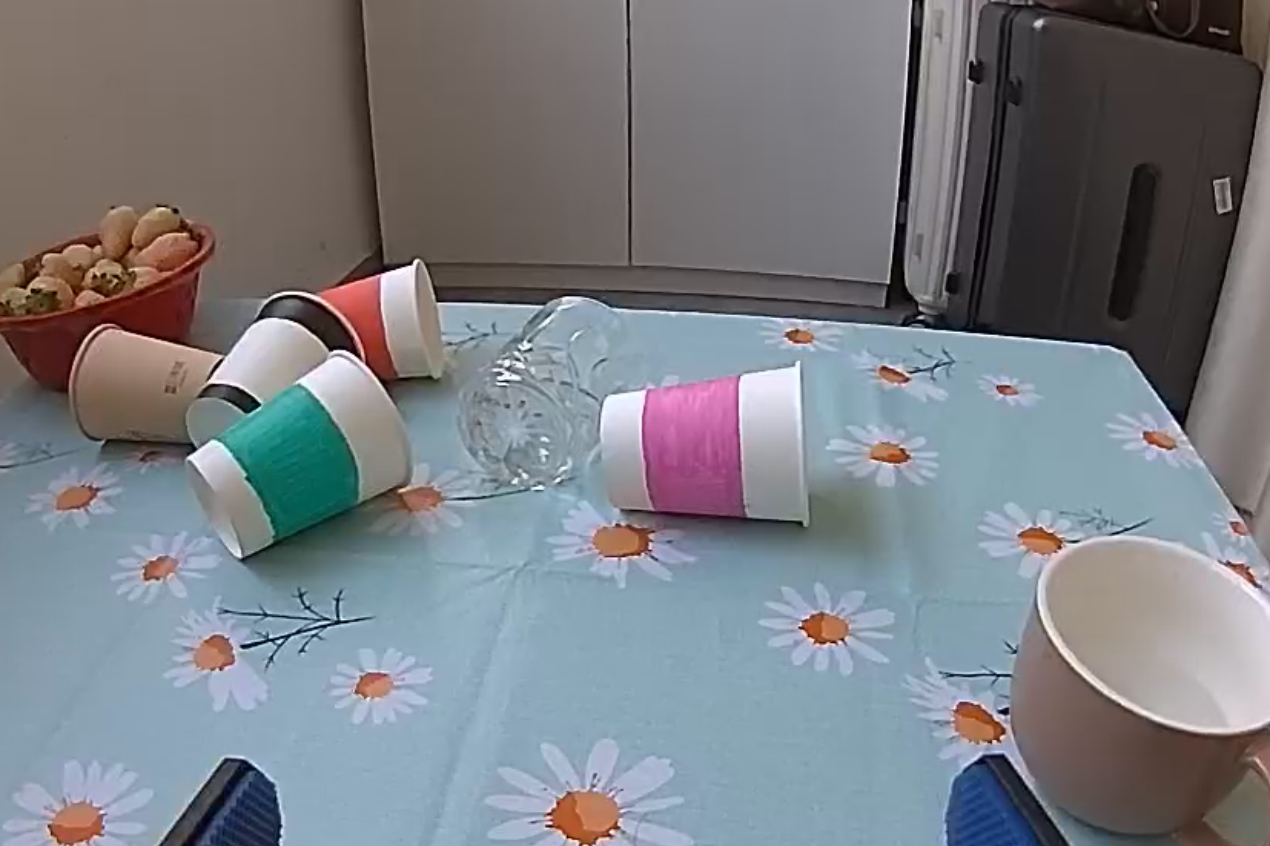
1. Reading this photo left to right like a line of text, which comes first, the green-banded paper cup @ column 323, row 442 or the beige mug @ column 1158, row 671?
the green-banded paper cup
2. Which direction, as seen by the camera, would carry the green-banded paper cup away from the beige mug rather than toward it: right or left?
left
3. If a level laser beam moves downward across the image from its top, which of the beige mug or the green-banded paper cup does it cross first?
the green-banded paper cup
